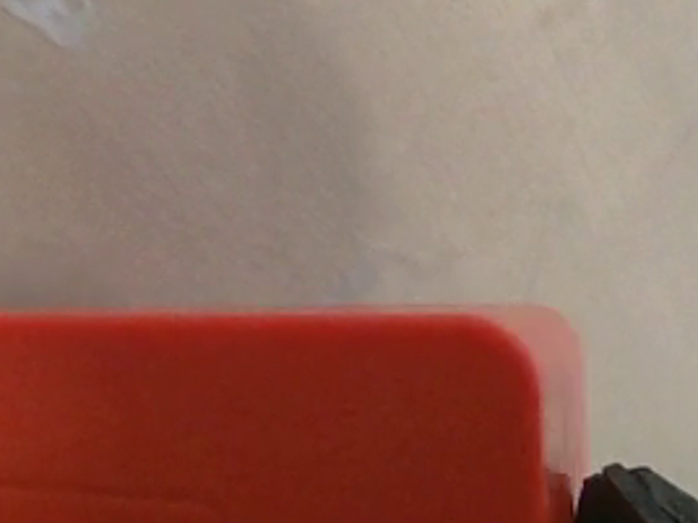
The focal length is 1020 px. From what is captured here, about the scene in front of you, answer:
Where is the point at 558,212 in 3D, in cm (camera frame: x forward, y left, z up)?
(24.3, -4.8, 1.2)

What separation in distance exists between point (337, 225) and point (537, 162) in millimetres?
74

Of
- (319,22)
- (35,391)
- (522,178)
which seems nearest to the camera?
(35,391)

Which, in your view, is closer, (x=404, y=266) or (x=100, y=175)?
(x=100, y=175)

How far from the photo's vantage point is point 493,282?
219 mm

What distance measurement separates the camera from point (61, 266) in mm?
133

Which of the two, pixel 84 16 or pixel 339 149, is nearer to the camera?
pixel 84 16

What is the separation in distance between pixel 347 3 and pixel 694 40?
169mm

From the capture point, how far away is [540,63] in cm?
24.0

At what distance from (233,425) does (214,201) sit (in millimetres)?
83

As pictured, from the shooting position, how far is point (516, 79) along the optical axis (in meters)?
0.23

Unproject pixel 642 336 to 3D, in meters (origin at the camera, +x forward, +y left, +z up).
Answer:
(0.275, -0.074, -0.019)

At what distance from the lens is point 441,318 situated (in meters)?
0.07

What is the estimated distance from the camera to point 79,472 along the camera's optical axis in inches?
3.14

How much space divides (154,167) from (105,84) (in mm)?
14

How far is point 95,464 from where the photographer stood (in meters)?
0.08

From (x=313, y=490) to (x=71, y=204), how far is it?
72mm

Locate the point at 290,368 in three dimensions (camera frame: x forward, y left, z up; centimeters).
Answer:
(7.6, 0.4, -0.8)

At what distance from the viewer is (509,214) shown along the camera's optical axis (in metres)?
0.23

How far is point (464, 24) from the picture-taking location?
0.21 metres

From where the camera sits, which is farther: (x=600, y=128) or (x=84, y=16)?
(x=600, y=128)

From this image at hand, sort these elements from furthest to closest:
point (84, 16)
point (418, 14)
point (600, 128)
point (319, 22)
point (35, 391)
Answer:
1. point (600, 128)
2. point (418, 14)
3. point (319, 22)
4. point (84, 16)
5. point (35, 391)
